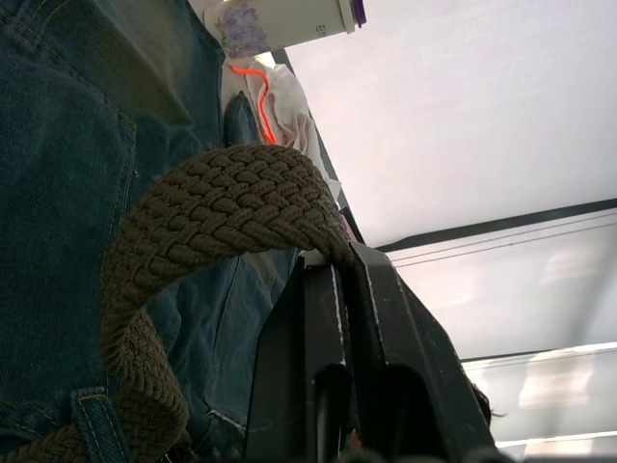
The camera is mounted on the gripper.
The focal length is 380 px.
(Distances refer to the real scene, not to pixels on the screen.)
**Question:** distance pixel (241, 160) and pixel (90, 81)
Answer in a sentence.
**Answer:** The segment joining pixel (241, 160) and pixel (90, 81) has a length of 8.2 in.

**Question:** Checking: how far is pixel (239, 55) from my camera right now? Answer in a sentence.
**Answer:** Pixel (239, 55) sits 18.6 in from the camera.

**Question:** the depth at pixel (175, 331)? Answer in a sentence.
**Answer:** From where the picture was taken, pixel (175, 331) is about 10.2 in away.

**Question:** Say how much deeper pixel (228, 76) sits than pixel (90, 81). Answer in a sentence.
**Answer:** The difference in camera distance, pixel (228, 76) minus pixel (90, 81), is 9.8 in.

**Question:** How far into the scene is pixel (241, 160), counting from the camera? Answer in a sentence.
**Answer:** In camera coordinates, pixel (241, 160) has a depth of 3.3 in.

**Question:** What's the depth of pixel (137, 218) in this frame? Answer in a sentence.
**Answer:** The camera sees pixel (137, 218) at a depth of 3.2 in.

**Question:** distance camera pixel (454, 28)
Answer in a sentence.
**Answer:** The distance from the camera to pixel (454, 28) is 31.9 in.

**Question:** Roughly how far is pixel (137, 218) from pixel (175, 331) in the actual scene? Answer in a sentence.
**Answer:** Pixel (175, 331) lies at a distance from pixel (137, 218) of about 7.8 in.

